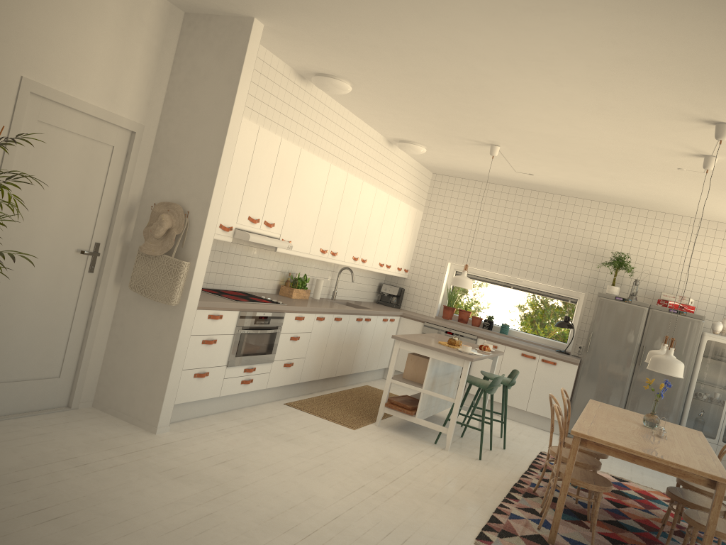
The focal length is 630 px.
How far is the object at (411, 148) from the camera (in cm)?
722.6
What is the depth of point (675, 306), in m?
7.245
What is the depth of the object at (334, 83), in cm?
532.9
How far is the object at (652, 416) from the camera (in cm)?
475.6
